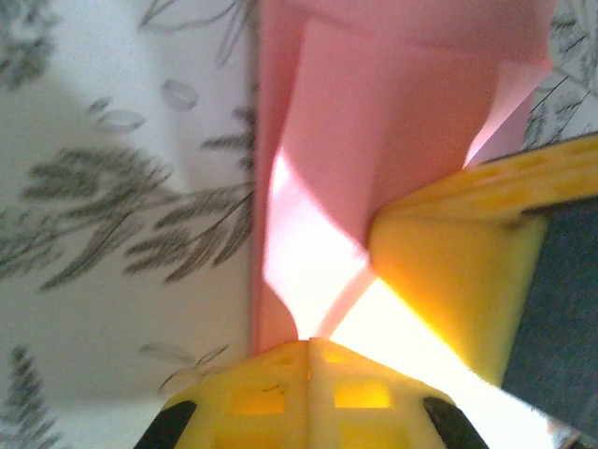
depth of the paper at (374,139) - 3 in.
proximity winner pixel (532,434) vs pixel (429,302) - Pixel (429,302).
distance camera to pixel (100,384) - 3 in.
pixel (351,395) depth (from camera) - 3 in.
